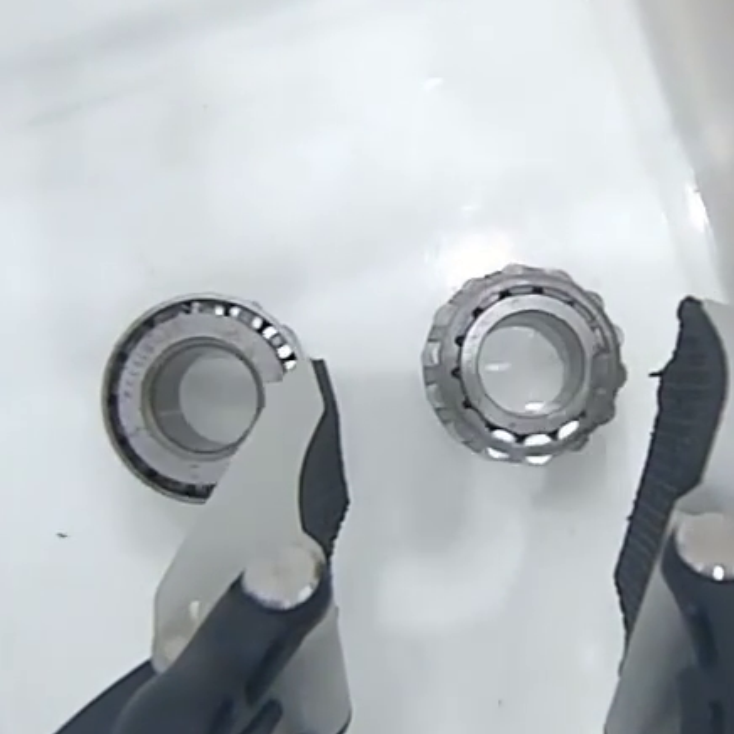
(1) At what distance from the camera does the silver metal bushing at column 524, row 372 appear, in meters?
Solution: Roughly 0.153 m from the viewpoint.
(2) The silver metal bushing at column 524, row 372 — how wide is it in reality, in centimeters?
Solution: roughly 3.6 cm
